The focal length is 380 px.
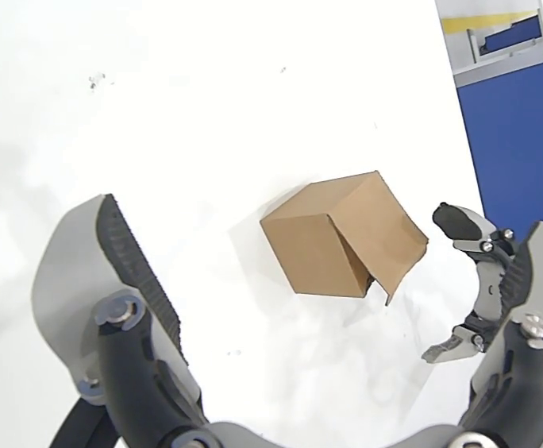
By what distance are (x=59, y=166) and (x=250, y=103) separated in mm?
162

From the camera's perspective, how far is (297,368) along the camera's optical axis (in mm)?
360

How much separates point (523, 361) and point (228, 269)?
26.1cm

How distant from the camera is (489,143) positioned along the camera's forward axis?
1.107m

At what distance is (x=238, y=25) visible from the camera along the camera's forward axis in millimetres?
336

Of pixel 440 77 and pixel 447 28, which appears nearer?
pixel 440 77

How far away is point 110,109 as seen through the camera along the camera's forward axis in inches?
10.41

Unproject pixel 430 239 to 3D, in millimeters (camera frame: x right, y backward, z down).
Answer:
(241, -551, 24)

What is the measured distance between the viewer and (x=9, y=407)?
0.222m

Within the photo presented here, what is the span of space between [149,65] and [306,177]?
0.563 feet

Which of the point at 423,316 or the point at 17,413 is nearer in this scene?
the point at 17,413

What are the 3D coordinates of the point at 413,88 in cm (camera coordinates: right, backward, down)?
(21.3, -54.0, -20.4)

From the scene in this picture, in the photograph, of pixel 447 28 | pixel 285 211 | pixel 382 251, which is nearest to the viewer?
pixel 382 251

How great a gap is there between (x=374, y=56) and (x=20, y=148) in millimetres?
409

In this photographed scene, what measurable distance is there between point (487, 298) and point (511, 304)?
0.897 feet

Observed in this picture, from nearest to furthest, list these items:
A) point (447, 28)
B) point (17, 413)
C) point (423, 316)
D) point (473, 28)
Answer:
point (17, 413) → point (423, 316) → point (447, 28) → point (473, 28)

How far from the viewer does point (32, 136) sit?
236 mm

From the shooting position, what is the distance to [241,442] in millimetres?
66

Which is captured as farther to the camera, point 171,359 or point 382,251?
point 382,251

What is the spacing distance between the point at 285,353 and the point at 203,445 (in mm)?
300

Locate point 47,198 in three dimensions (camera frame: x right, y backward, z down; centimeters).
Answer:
(-13.0, -23.9, -1.5)

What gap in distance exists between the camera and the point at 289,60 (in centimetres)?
37.5

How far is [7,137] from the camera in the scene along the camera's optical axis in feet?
0.747
